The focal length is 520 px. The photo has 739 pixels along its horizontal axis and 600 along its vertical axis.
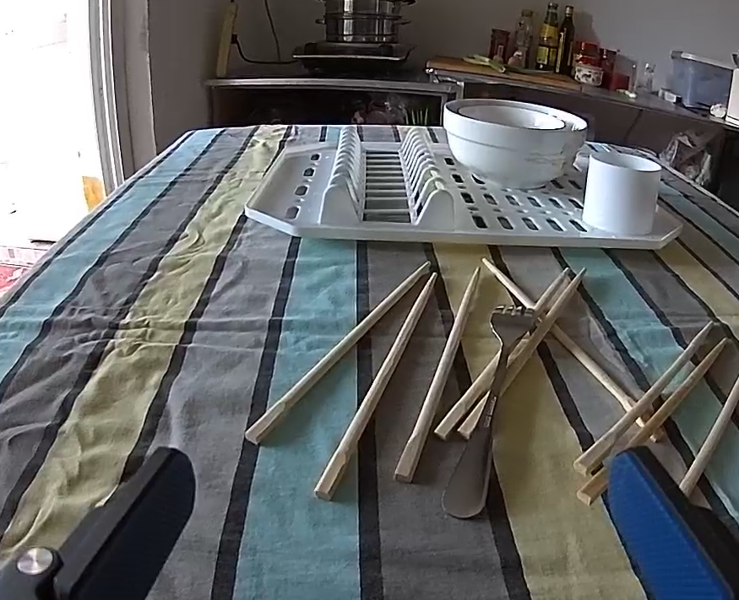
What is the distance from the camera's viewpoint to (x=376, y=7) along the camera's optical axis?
1389 millimetres

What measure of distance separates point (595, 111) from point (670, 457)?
5.679ft

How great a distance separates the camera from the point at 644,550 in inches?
3.26

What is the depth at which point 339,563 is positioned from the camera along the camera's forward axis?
6.64 inches

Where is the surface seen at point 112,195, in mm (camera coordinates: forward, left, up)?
(502, 276, 112)

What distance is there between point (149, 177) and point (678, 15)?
6.008 ft

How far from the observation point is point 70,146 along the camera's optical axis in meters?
1.26

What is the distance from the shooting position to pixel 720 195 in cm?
157.2

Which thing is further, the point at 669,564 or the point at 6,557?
the point at 6,557

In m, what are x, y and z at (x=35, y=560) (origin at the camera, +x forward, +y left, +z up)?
(0.063, 0.054, -0.042)

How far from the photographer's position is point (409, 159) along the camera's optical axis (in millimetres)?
548

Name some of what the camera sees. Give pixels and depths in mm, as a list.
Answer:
- white rack (464, 219): 435 mm
- cup (618, 191): 396 mm
- striped cloth (305, 567): 166 mm
- fork (487, 399): 242 mm

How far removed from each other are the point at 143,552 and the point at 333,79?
55.44 inches

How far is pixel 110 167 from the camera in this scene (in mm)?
1247

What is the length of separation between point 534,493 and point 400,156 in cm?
47.5

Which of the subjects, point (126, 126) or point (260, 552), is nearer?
point (260, 552)

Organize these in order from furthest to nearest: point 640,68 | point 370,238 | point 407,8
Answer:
point 407,8 > point 640,68 > point 370,238

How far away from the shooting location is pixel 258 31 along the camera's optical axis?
1.63 metres
